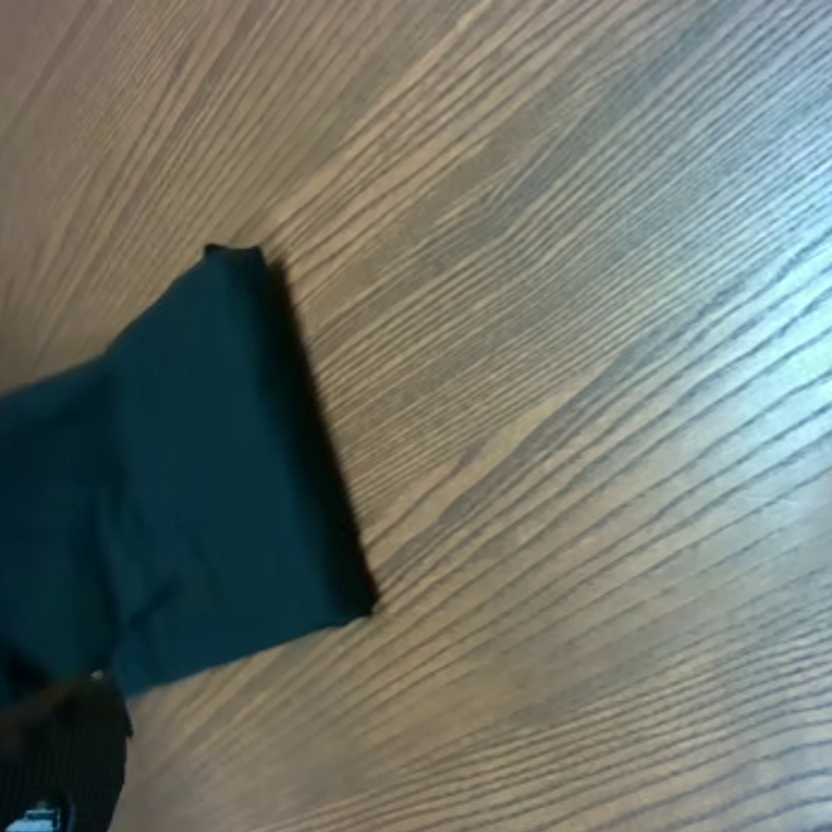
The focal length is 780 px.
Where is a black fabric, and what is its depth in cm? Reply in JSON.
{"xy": [106, 524], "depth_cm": 46.5}
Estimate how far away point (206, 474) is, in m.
0.411
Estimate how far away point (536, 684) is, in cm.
33.5
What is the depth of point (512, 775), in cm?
34.4
